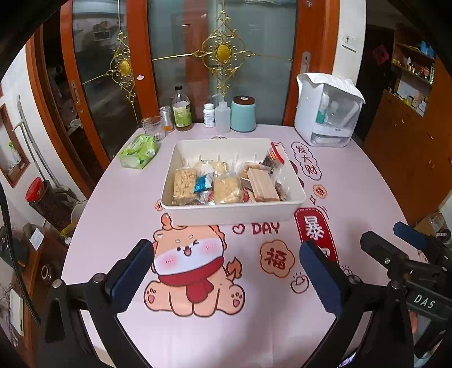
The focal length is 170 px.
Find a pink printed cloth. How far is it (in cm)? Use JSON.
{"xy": [198, 325], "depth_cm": 25.3}
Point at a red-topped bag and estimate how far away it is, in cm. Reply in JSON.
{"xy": [273, 157], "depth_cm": 48.3}
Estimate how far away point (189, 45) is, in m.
0.495
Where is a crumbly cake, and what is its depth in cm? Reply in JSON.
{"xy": [226, 189], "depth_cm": 37.5}
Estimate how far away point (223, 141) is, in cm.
49.4
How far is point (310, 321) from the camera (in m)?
0.246
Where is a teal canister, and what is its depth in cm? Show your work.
Position in the image: (243, 113)
Edge pixels: (230, 114), (255, 114)
Size in pixels = 255 − 230 = 25 px
True size ≈ 9.6 cm
Depth = focal length × true size ÷ size in pixels = 170 × 9.6 ÷ 25 = 65.3 cm
